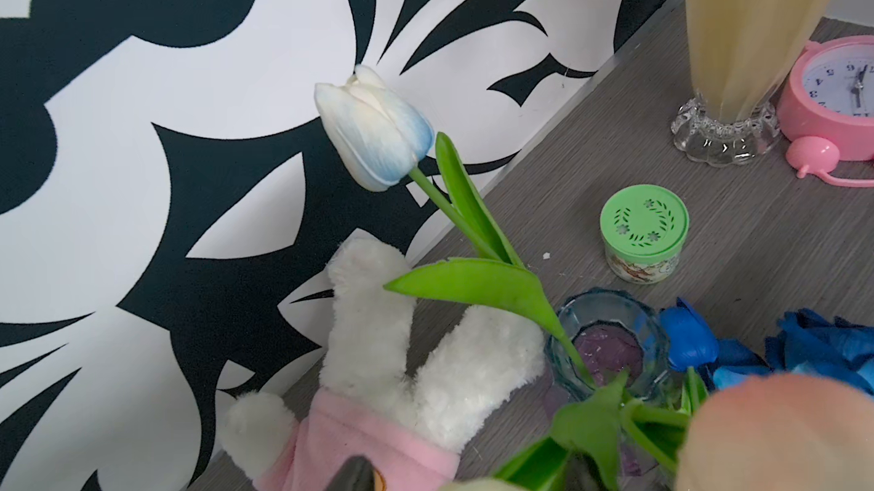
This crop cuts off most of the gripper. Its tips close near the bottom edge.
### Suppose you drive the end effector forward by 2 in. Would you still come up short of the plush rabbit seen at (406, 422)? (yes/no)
Yes

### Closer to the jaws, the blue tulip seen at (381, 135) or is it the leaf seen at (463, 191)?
Looks like the blue tulip.

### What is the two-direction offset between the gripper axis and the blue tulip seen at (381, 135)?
Move the gripper 1.1 in left and 2.1 in up.

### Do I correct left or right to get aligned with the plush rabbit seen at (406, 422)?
left

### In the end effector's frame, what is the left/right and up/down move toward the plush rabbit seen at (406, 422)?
Shift 1.5 in left and 5.9 in down.

